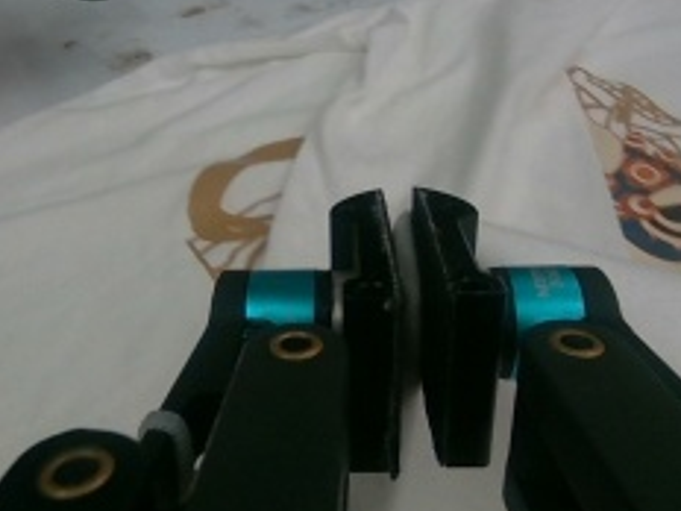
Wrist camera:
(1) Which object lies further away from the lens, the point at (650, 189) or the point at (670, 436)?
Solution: the point at (650, 189)
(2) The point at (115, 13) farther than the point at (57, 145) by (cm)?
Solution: 10.8 cm
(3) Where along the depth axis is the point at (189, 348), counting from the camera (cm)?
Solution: 21.9 cm
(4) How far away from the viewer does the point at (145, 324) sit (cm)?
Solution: 22.8 cm
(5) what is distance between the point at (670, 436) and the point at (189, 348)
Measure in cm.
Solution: 18.0 cm
